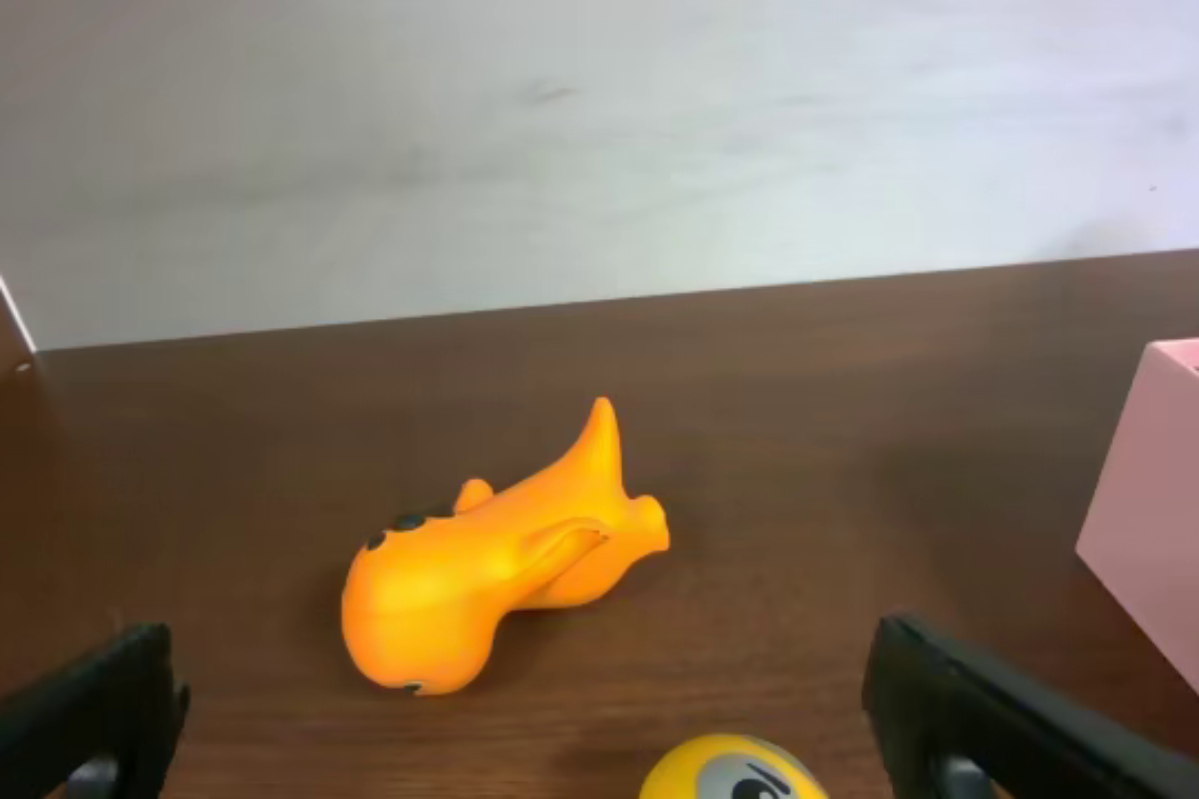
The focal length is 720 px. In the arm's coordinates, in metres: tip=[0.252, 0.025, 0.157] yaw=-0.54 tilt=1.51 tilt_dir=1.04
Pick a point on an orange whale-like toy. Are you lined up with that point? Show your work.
Orange whale-like toy: at (536, 544)
Spot straight below the gripper: below the picture
Offset right in the picture ~ -0.012 m
Offset up in the picture ~ 0.150 m
Picture right, in the arm's axes = (cos(yaw), sin(yaw)) = (cos(-0.54), sin(-0.54)) = (0.858, -0.514)
Picture up, in the arm's axes = (-sin(yaw), cos(yaw)) = (0.514, 0.858)
Move = offset right * picture right + offset up * picture up = -0.012 * (0.858, -0.514) + 0.150 * (0.514, 0.858) = (0.067, 0.135) m
Goal = tip + move = (0.252, 0.025) + (0.067, 0.135) = (0.319, 0.160) m
Length of the move = sqrt(0.067**2 + 0.135**2) = 0.151 m
Lined up (within 0.02 m)? 0.151 >= 0.02, so no
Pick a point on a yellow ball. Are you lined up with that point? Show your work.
Yellow ball: at (722, 766)
Spot straight below the gripper: below the picture
Offset right in the picture ~ 0.039 m
Offset up in the picture ~ 0.054 m
Picture right, in the arm's axes = (cos(yaw), sin(yaw)) = (cos(-0.54), sin(-0.54)) = (0.858, -0.514)
Picture up, in the arm's axes = (-sin(yaw), cos(yaw)) = (0.514, 0.858)
Move = offset right * picture right + offset up * picture up = 0.039 * (0.858, -0.514) + 0.054 * (0.514, 0.858) = (0.061, 0.026) m
Goal = tip + move = (0.252, 0.025) + (0.061, 0.026) = (0.313, 0.051) m
Length of the move = sqrt(0.061**2 + 0.026**2) = 0.066 m
Lined up (within 0.02 m)? 0.066 >= 0.02, so no
